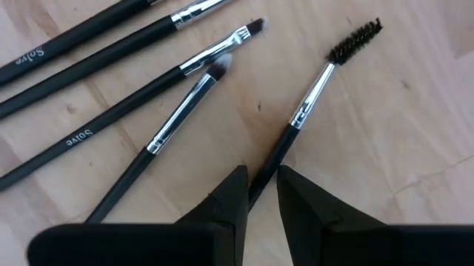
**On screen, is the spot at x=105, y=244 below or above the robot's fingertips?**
below

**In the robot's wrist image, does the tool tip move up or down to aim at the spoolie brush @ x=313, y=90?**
up

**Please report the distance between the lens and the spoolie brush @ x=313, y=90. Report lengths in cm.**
10.2

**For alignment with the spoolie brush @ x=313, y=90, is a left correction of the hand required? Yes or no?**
no

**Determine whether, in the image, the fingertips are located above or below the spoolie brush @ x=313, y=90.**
below

